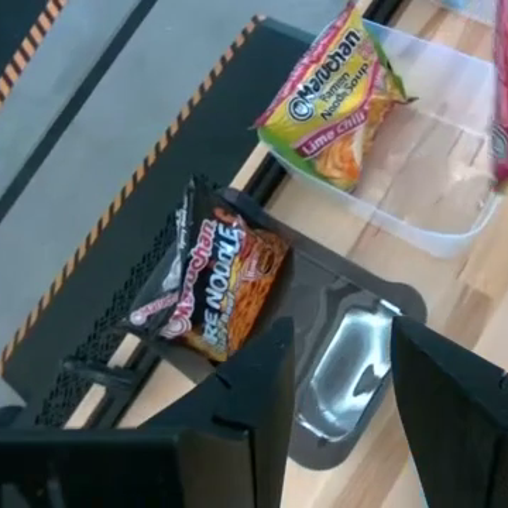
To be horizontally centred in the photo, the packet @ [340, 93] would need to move left.
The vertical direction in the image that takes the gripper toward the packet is up.
